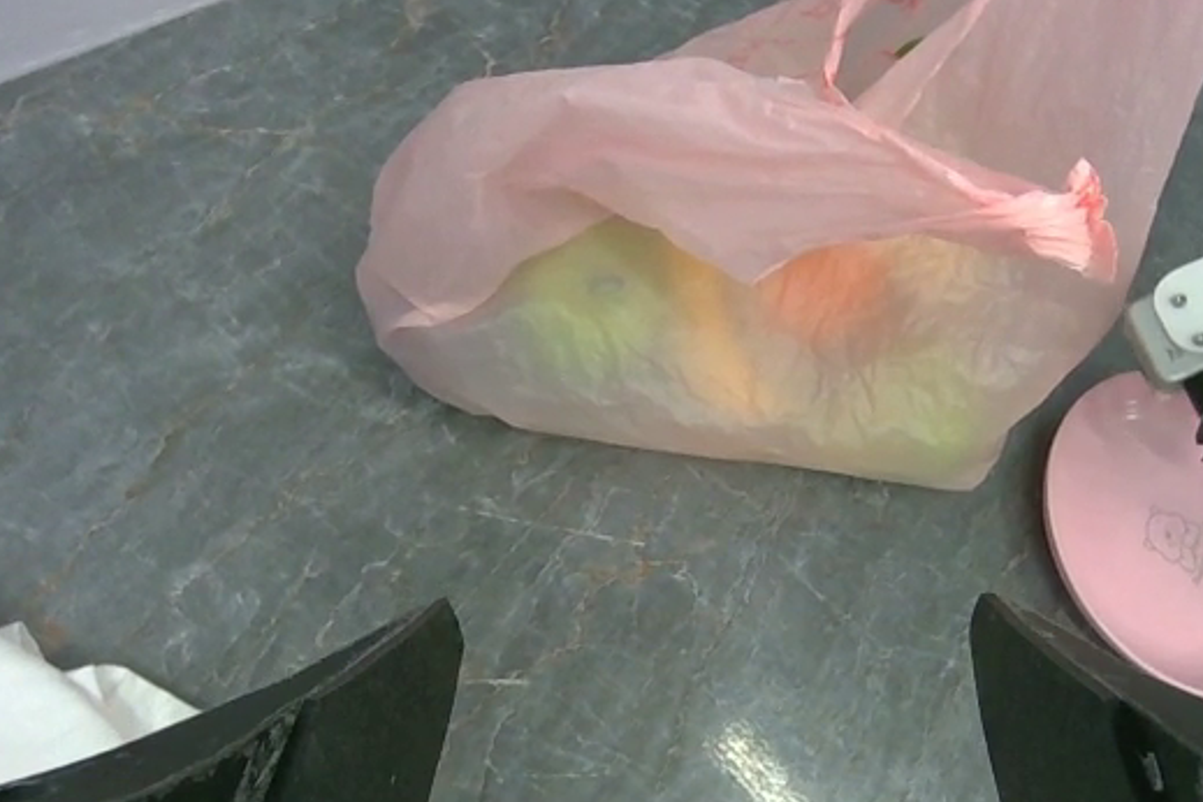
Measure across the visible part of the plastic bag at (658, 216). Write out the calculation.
Real size ~ 33.1 cm
Endpoints: (372, 216), (1150, 216)
Size in pixels = 1150 - 372 = 778 px
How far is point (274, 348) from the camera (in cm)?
44.9
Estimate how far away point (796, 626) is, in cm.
46.5
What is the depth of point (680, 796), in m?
0.422
